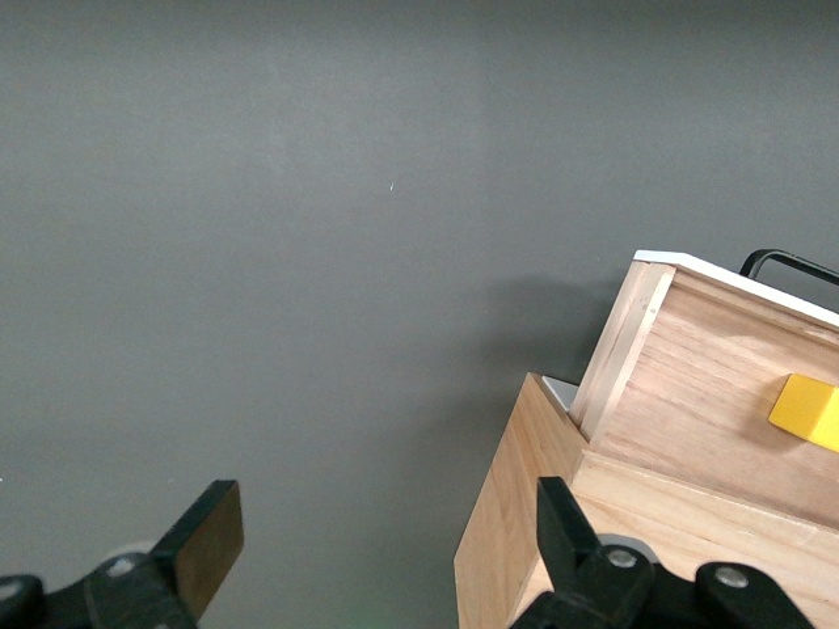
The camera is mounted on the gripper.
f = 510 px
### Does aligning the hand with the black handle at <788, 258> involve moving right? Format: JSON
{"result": true}

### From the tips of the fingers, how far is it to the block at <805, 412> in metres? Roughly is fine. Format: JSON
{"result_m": 0.41}

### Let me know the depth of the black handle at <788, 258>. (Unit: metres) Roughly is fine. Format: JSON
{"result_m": 0.40}

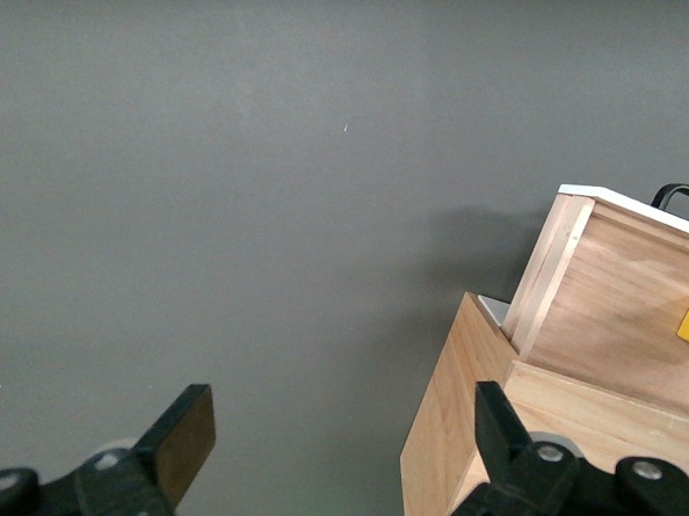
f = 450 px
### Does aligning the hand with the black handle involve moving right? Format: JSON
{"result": true}

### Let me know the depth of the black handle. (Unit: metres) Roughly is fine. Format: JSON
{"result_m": 0.41}

